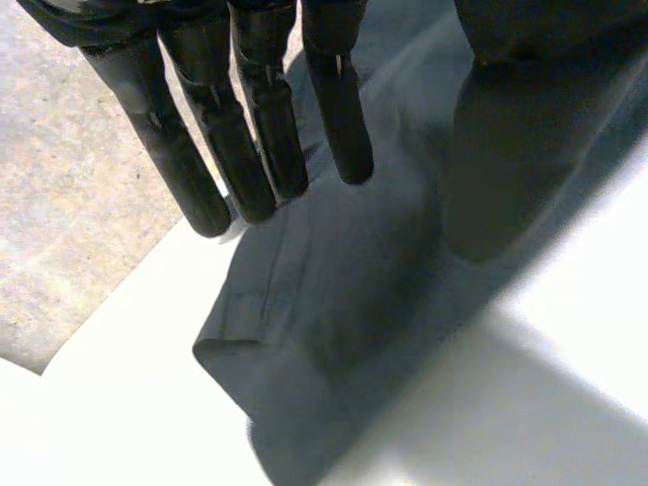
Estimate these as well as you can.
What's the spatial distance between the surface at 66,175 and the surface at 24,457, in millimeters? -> Roughly 390mm
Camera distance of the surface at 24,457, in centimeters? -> Roughly 46.8cm
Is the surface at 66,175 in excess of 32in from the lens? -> No
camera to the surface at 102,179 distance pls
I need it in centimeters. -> Roughly 63.5cm
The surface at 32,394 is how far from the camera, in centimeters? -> Roughly 60.6cm
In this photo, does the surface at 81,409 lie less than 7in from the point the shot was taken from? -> No
